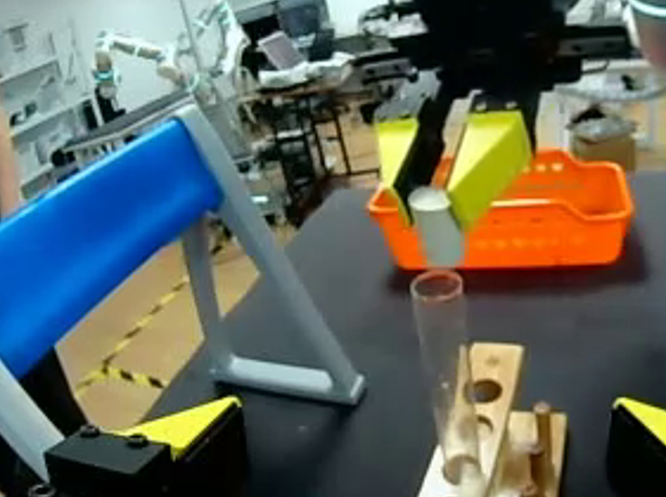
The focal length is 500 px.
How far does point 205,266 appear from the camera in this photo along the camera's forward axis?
434 mm

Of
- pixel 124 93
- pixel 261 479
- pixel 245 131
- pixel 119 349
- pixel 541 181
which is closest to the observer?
pixel 261 479

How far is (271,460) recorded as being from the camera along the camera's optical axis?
39.7cm

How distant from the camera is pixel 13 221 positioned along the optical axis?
236 millimetres

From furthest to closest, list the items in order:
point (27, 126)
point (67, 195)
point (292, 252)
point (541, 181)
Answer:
point (27, 126) > point (292, 252) > point (541, 181) > point (67, 195)

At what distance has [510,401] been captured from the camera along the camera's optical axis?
0.279 meters

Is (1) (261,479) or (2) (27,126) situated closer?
(1) (261,479)

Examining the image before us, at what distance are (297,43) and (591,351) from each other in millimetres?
5494

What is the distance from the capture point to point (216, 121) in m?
2.914

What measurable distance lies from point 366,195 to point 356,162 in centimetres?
264.2

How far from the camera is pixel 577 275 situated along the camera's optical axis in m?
0.494

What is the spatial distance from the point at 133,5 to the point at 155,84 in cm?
98.0

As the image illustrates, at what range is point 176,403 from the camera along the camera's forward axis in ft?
1.603

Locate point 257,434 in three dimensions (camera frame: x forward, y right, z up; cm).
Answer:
(42.9, -7.2, -16.6)

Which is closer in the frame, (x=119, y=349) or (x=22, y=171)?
(x=119, y=349)

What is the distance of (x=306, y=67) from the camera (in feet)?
8.143

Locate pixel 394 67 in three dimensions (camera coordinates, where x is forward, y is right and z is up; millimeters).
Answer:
(232, 28, 88)

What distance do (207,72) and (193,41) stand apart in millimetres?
257

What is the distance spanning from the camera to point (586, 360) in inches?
15.32

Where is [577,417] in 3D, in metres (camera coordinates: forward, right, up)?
(0.342, 0.184, -0.135)

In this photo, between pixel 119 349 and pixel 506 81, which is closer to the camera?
pixel 506 81

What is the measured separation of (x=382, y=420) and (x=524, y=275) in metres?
0.236

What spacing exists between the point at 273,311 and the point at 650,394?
16.43 inches
